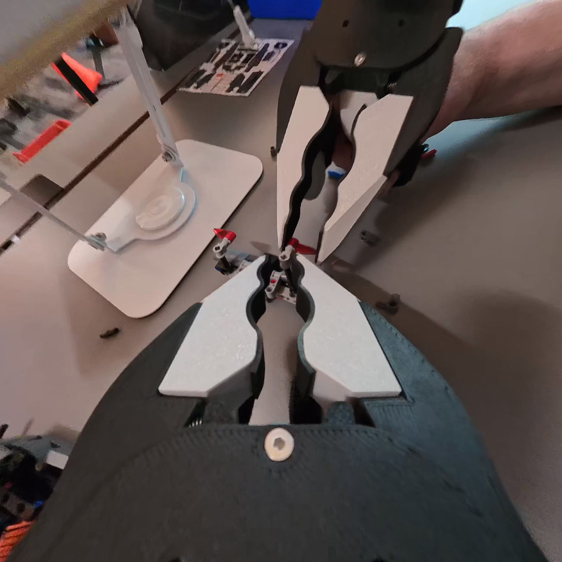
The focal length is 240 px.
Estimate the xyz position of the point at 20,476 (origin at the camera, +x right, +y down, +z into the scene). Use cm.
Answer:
(-19.1, 14.4, 17.3)

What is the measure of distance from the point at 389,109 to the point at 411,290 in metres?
0.12

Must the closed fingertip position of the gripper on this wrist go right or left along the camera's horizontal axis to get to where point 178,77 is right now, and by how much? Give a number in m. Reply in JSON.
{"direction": "left", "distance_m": 0.189}

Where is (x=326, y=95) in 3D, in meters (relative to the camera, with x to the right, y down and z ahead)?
(0.030, -0.123, 0.156)

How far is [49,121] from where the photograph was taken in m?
2.41

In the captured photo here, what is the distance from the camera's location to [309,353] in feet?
0.24

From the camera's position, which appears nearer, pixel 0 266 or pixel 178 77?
pixel 0 266

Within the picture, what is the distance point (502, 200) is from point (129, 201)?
0.40m

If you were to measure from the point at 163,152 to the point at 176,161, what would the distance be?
0.65 inches

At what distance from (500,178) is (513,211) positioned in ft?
0.12

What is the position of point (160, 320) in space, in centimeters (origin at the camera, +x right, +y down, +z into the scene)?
(-11.4, 3.7, 22.4)

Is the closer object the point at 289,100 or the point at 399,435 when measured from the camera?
the point at 399,435

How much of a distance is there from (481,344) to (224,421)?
182 millimetres

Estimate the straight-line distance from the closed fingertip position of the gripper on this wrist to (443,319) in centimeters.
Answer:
12.7

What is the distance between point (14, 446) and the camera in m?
0.17

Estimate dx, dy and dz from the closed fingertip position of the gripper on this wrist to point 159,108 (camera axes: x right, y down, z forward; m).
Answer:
(-0.124, -0.159, 0.088)

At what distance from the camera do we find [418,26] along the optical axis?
11.8 centimetres

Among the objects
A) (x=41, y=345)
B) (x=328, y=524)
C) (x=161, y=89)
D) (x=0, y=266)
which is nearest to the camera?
(x=328, y=524)

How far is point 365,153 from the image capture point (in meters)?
0.14

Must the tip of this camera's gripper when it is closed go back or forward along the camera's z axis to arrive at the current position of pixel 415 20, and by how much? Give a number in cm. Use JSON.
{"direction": "back", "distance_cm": 3.3}

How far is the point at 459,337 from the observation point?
16.4 cm

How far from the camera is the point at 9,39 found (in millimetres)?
118

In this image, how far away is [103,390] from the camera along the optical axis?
20.7 centimetres

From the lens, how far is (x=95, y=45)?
293.2cm

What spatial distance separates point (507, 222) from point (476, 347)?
0.359ft

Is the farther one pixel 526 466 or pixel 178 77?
pixel 178 77

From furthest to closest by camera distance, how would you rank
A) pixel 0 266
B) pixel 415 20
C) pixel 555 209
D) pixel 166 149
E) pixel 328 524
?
pixel 0 266
pixel 166 149
pixel 555 209
pixel 415 20
pixel 328 524
